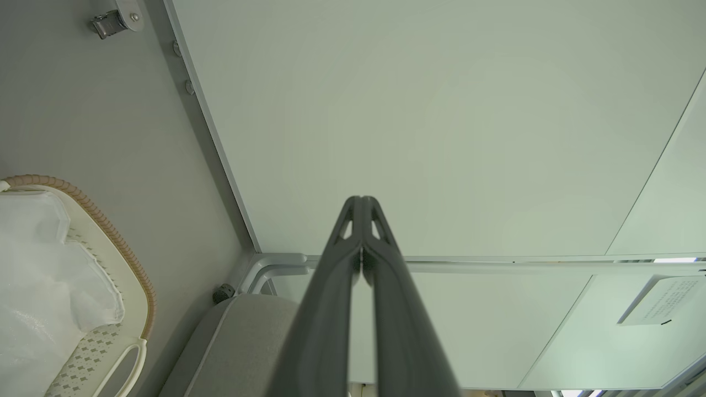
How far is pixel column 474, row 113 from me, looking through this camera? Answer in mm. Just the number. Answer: 617
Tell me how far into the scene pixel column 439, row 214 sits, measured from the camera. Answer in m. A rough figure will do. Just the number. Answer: 0.79
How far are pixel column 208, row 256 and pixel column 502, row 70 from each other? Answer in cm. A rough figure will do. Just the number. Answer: 89
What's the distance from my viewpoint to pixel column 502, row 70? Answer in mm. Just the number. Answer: 561
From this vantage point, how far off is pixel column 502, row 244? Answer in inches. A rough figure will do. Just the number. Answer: 33
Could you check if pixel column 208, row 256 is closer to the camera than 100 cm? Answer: Yes.
